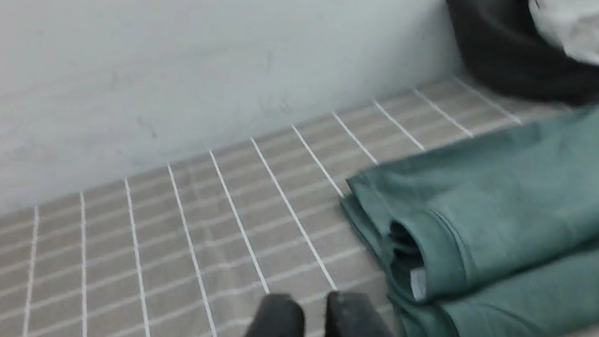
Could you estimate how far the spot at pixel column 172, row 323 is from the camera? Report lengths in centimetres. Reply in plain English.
The camera sees the spot at pixel column 172, row 323 at a depth of 57.7 cm.
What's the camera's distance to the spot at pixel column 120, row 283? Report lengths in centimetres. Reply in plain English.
The range from the camera to the spot at pixel column 120, row 283 is 64.3 cm.
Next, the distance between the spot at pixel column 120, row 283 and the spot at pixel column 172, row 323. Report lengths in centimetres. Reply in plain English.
As the crow flies, the spot at pixel column 120, row 283 to the spot at pixel column 172, row 323 is 8.9 cm.
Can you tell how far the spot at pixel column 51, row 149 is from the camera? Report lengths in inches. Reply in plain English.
The camera sees the spot at pixel column 51, row 149 at a depth of 31.0 in.
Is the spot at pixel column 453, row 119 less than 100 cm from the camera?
yes
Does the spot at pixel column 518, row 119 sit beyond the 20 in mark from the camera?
yes
